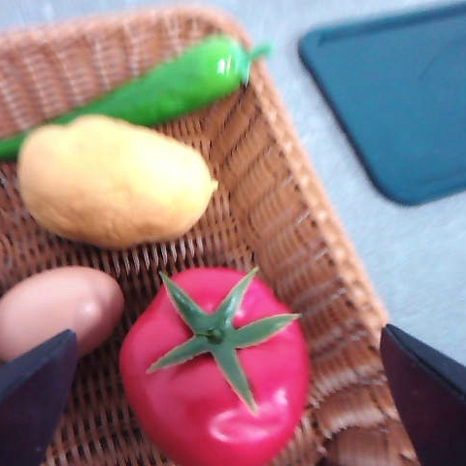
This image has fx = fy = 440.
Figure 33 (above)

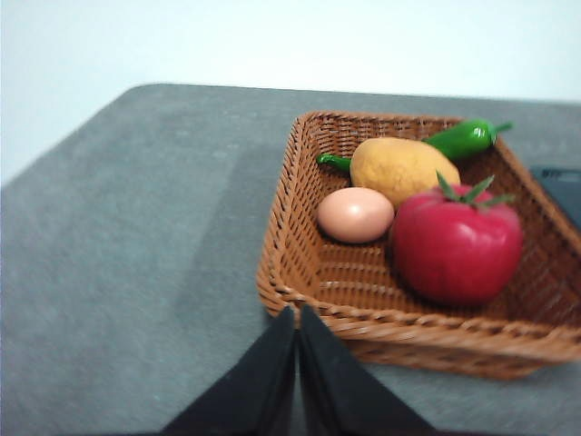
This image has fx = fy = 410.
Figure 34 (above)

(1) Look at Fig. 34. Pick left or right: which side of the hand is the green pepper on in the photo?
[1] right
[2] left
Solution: [1]
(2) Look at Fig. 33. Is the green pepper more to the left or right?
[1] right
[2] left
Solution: [2]
